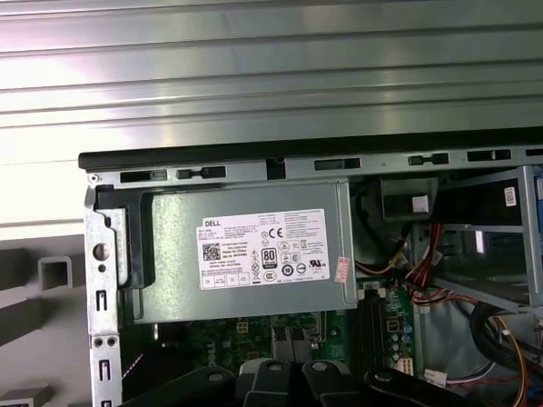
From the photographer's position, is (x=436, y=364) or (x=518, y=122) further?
(x=518, y=122)

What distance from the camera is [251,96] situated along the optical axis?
1.250 ft

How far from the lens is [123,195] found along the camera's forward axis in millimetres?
203

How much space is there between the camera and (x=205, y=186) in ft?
0.696

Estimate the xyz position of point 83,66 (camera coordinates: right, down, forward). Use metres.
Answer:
(-0.199, -0.145, 0.375)

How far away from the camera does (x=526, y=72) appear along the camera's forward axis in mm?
396

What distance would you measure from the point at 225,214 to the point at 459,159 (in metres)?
0.143

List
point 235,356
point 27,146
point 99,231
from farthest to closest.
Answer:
point 27,146, point 235,356, point 99,231

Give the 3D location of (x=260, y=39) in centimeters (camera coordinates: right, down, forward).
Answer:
(-1.2, -17.6, 38.5)

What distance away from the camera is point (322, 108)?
38.4 cm

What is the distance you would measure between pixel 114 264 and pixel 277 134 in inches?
9.13

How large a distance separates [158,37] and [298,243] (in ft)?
0.963

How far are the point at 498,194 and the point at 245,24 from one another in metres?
0.296

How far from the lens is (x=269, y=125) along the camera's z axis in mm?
380

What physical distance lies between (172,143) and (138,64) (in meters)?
0.093

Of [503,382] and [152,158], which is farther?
[503,382]

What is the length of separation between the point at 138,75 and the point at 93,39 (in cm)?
6.2

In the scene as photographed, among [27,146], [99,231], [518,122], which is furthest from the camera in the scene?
[518,122]

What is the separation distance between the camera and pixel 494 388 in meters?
0.368

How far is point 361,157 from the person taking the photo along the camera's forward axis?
21.0 cm

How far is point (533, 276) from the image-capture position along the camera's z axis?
214 mm

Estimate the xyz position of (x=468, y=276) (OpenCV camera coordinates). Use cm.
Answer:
(17.5, 6.5, 31.9)

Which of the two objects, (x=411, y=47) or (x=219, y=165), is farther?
(x=411, y=47)
